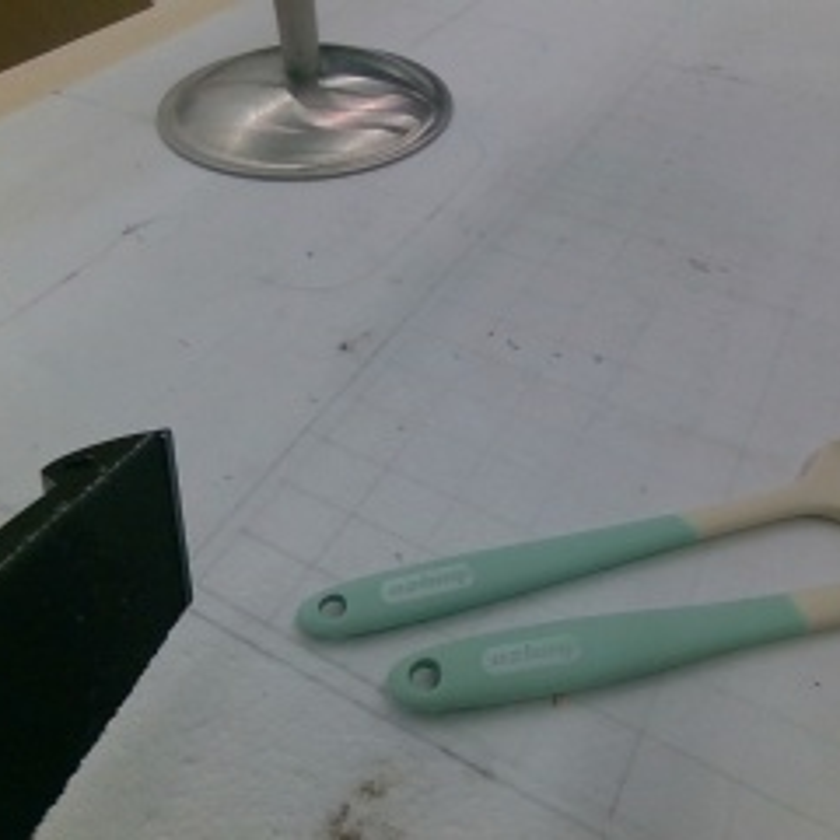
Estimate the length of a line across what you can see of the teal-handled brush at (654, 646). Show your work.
Actual span ~ 1.5 cm
Edge pixels: (648, 611), (659, 670)
Span in the image = sqrt((659 - 648)**2 + (670 - 611)**2) = 60 px
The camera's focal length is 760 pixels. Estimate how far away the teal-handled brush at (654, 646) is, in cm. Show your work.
Distance = focal length * actual span / span in the image = 760 * 1.5 / 60 = 19.0 cm
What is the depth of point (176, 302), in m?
0.281
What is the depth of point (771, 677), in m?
0.189
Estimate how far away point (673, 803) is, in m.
0.169
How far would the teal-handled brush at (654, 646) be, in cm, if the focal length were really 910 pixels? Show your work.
Distance = focal length * actual span / span in the image = 910 * 1.5 / 60 = 22.8 cm
